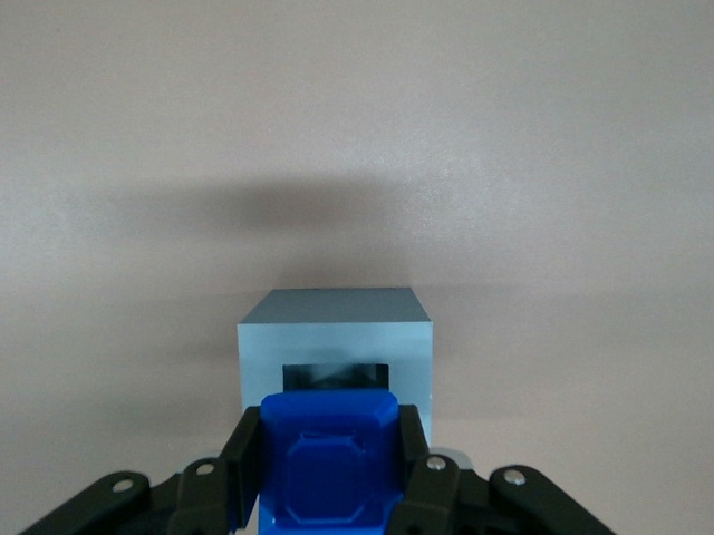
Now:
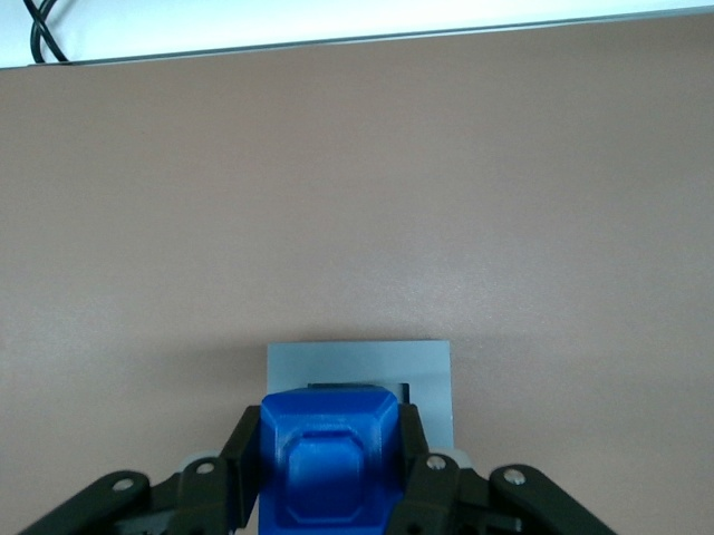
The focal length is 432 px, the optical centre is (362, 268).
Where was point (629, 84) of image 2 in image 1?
out of view
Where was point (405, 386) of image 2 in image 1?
[385, 366]
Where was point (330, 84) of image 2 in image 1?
out of view
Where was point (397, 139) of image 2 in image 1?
[378, 47]
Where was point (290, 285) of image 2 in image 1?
[257, 227]
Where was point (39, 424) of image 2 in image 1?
[1, 373]
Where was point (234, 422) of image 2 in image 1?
[208, 368]
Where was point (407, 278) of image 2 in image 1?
[387, 218]
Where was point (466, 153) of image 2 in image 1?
[461, 67]
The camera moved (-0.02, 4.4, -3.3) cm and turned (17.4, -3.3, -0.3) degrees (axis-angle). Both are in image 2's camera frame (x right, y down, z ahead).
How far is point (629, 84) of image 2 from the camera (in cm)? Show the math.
Match in image 1: out of view, so can't triangulate
Depth by eye ~ 30.9 cm
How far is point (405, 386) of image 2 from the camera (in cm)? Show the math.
Match in image 1: (385, 366)
Lens distortion: small
Corrected for the turn = (385, 366) rotated by (-17.4, 3.3, 0.3) degrees = (414, 520)
Disparity in y = 520 - 386 = 134 px
Pixels from centre = 520 - 268 = 252 px
Depth = (focal length * move down - pixels from centre * move ahead) / disparity = (432 * 4.4 - 252 * (-3.3)) / 134 = (1900.8 - (-831.6)) / 134 = 2732.4 / 134 = 20.4 cm
